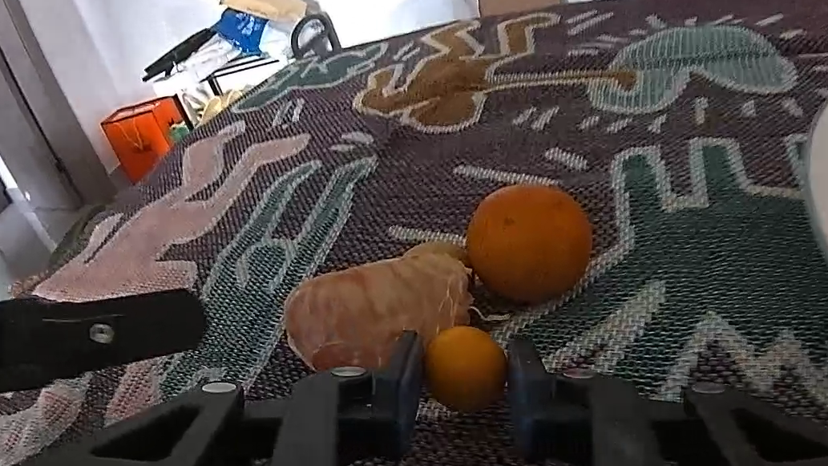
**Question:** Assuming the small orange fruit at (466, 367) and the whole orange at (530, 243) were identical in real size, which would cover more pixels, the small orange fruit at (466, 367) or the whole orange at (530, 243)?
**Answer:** the small orange fruit

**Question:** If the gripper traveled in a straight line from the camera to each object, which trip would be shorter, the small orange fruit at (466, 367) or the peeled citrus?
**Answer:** the small orange fruit

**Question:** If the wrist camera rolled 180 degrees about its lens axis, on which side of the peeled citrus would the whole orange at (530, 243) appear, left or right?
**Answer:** left

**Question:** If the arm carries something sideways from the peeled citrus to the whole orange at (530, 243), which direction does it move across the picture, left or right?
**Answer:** right

